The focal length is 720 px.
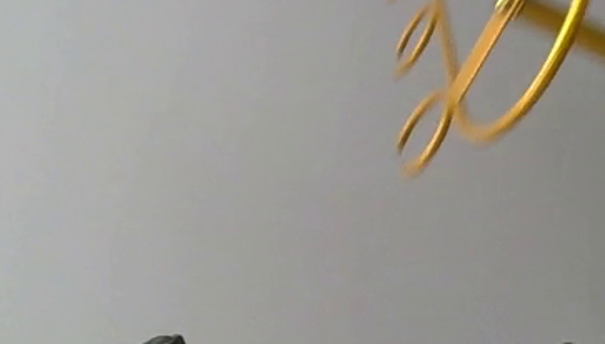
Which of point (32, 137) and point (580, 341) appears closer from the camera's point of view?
point (32, 137)

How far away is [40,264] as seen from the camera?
1.602ft

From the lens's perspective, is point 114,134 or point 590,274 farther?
point 590,274

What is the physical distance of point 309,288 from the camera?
1.731 feet

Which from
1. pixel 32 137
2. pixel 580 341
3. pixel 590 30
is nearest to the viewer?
pixel 590 30

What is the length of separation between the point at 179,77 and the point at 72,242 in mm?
143

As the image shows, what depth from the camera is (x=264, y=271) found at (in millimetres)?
524

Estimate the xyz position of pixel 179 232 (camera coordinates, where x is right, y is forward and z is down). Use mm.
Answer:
(-85, 517, 44)

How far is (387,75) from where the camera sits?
597 millimetres

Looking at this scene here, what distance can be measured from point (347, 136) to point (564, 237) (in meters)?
0.206

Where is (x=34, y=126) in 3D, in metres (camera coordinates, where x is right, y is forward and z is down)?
(-0.179, 0.515, -0.029)

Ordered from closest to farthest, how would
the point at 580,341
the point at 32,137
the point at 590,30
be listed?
the point at 590,30
the point at 32,137
the point at 580,341

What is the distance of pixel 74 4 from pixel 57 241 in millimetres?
170

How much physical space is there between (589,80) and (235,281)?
0.374 meters

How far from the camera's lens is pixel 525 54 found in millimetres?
640

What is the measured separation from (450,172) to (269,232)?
161 mm

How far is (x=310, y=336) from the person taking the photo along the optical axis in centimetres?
51.7

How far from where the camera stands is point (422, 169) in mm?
581

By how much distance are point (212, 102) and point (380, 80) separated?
0.453ft

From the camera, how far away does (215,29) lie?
22.39 inches

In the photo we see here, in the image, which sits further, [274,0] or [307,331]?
[274,0]

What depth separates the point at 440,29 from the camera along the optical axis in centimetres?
62.1

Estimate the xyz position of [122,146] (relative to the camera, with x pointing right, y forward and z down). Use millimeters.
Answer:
(-124, 525, -16)
